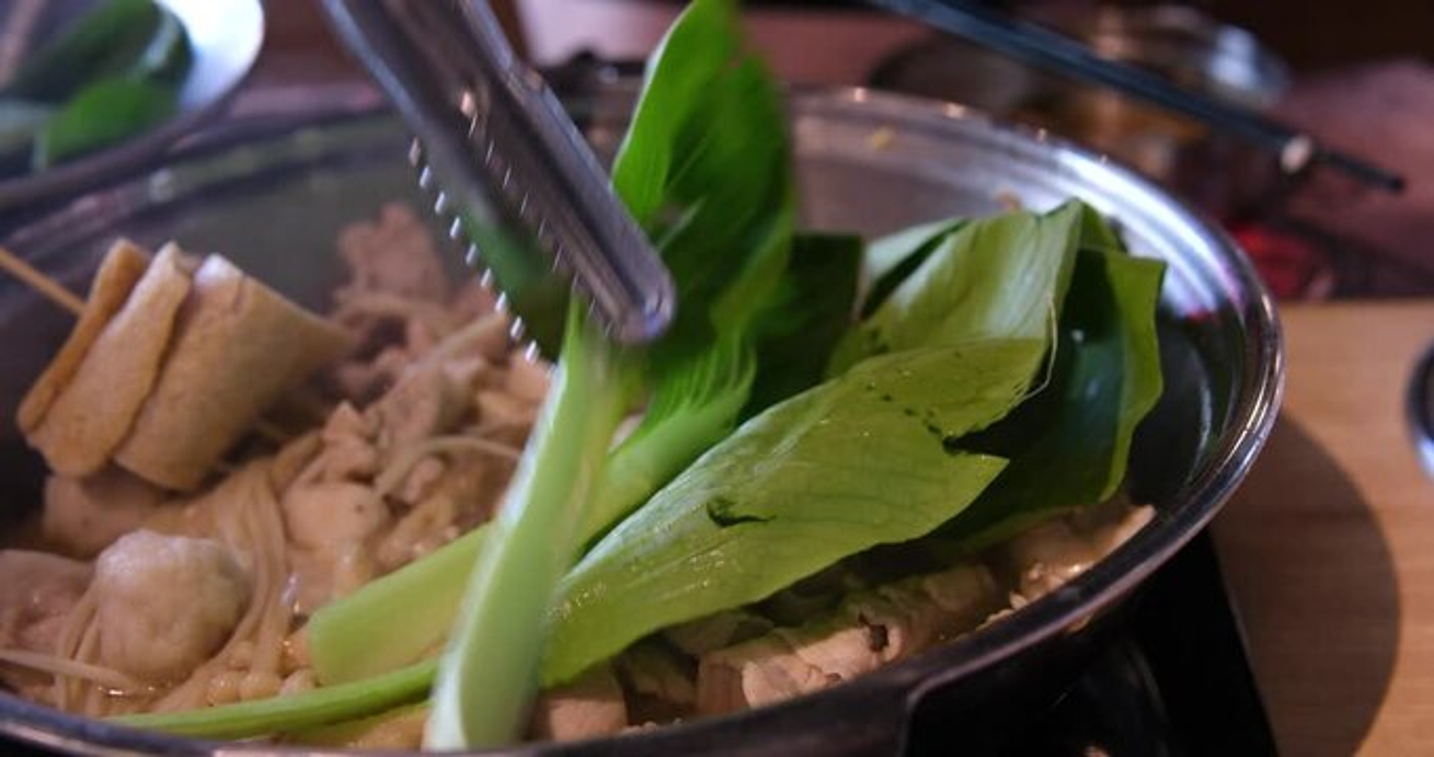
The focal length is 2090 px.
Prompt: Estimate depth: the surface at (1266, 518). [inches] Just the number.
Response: 19.8

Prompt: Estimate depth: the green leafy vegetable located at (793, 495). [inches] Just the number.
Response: 16.0

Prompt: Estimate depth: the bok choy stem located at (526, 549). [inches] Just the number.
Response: 16.0

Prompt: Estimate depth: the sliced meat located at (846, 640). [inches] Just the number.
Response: 16.1

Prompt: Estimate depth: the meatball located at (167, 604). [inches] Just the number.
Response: 17.2

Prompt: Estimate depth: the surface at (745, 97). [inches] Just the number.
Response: 18.5

